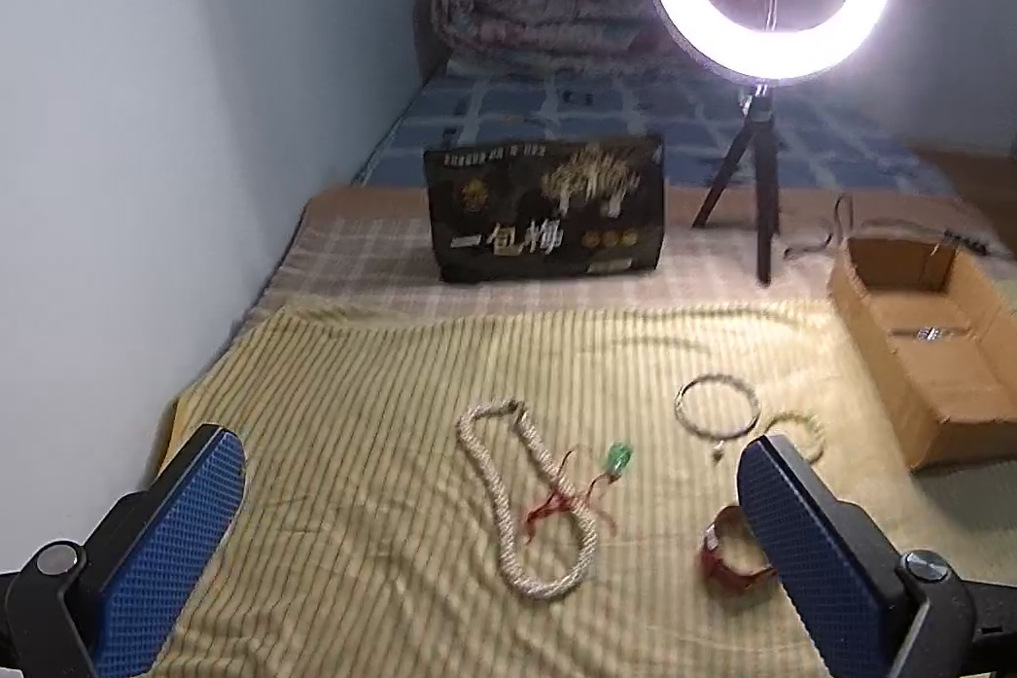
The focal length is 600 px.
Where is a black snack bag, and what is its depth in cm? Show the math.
Location: (512, 209)
Endpoints: (431, 215), (664, 200)
Size in pixels = sqrt((664 - 431)**2 + (215 - 200)**2) = 233 px
Physical size ~ 23.5 cm
Distance = focal length * physical size / size in pixels = 600 * 23.5 / 233 = 60.5 cm
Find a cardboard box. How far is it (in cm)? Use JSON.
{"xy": [971, 394], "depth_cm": 40.5}
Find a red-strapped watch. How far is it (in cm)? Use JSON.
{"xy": [728, 525], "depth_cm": 35.8}
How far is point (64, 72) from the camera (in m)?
0.33
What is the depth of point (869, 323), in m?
0.44
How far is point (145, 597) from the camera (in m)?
0.07
